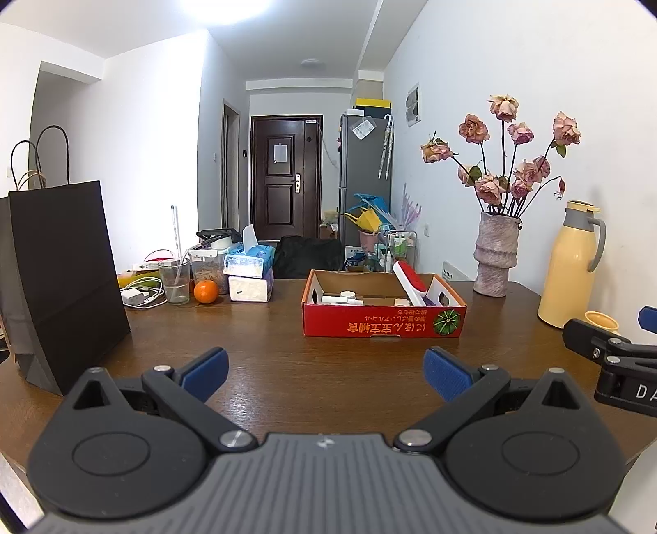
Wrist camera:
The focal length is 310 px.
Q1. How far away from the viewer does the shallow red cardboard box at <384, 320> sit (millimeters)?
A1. 577 mm

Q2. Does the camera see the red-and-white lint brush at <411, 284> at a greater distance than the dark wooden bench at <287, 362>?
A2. Yes

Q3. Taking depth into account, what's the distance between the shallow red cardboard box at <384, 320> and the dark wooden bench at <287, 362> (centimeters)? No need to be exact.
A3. 20 cm

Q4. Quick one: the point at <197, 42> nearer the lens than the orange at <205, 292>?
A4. No

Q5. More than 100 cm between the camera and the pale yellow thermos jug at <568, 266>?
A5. No

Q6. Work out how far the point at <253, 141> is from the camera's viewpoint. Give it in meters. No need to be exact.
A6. 4.60 m

